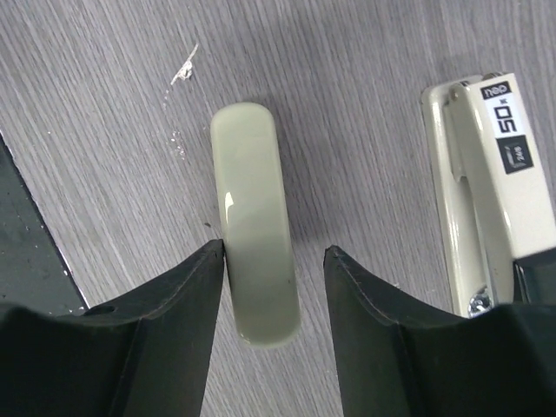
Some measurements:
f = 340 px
### More than 44 millimetres wide: is that true of the pale grey-green rounded bar? (Y/N)
N

### Measure longest side of the pale grey-green rounded bar.
101 millimetres

### Now find how far the pale grey-green rounded bar located at (256, 217) is from the stapler located at (486, 187).
106 millimetres

